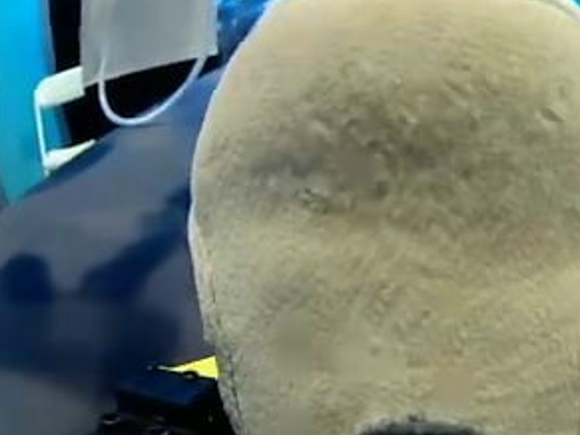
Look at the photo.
range to point (86, 268) = 23.9 cm.
range to point (196, 134) = 44.2 cm.
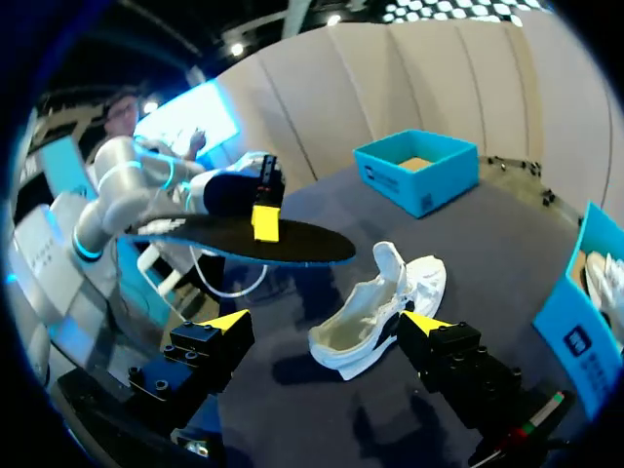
range to point (448, 125) = 180.6 cm.
range to point (279, 366) = 35.5 cm.
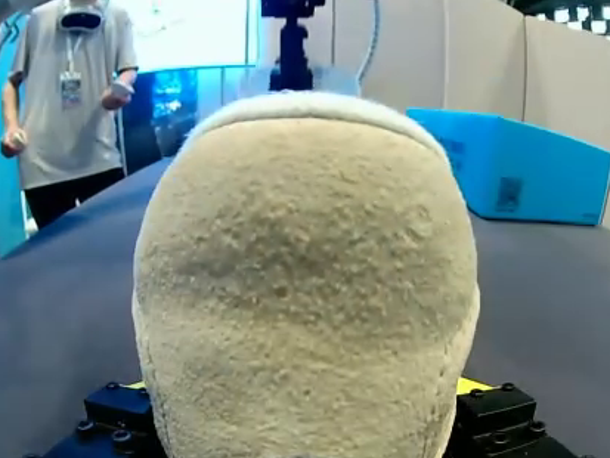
range to point (541, 73) = 157.0 cm.
range to point (525, 164) = 34.5 cm.
